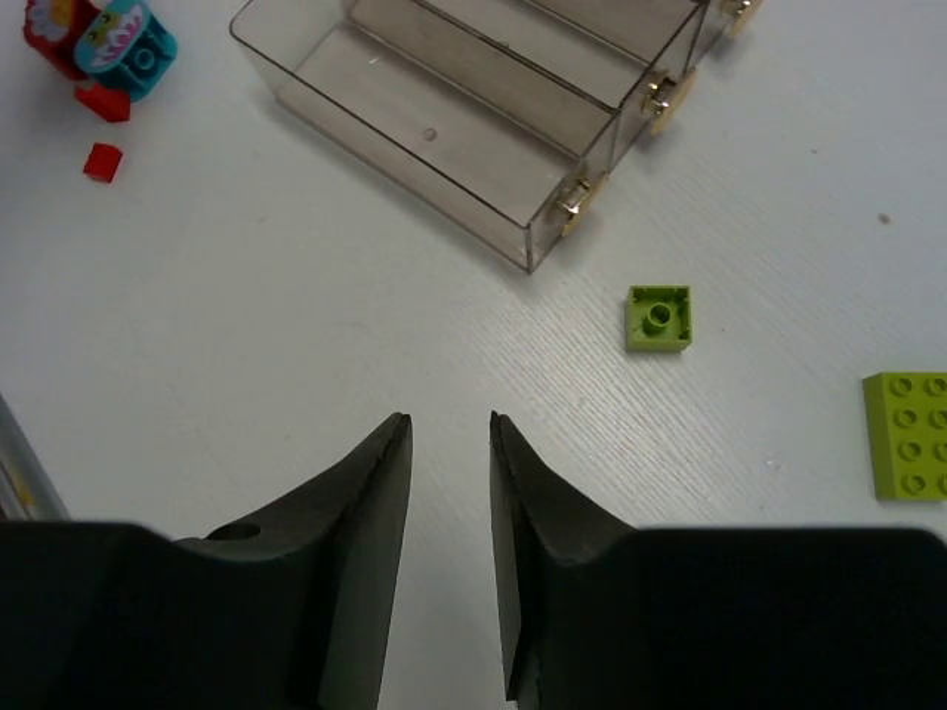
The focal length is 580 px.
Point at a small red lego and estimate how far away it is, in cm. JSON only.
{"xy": [104, 161], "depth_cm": 39.5}
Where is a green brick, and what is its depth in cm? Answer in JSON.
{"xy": [906, 403], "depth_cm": 28.8}
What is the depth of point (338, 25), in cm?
40.4
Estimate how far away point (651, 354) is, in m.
0.328
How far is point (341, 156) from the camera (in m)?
0.380
